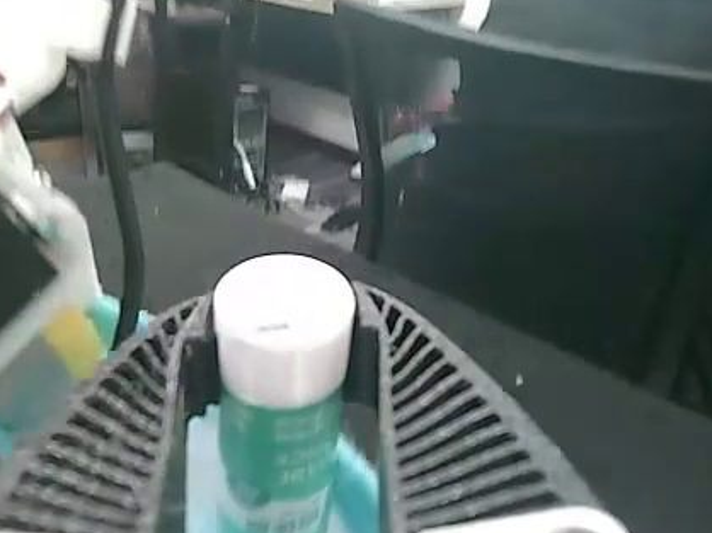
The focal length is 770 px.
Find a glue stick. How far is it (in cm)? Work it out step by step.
Location: (283, 307)
Edges: (220, 413), (341, 413)
Size in pixels = 341 − 220 = 121 px
Actual size ≈ 1.9 cm
Depth = focal length × actual size / size in pixels = 770 × 1.9 / 121 = 12.1 cm
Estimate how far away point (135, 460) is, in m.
0.088
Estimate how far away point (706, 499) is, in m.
0.375
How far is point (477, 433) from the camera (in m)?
0.093
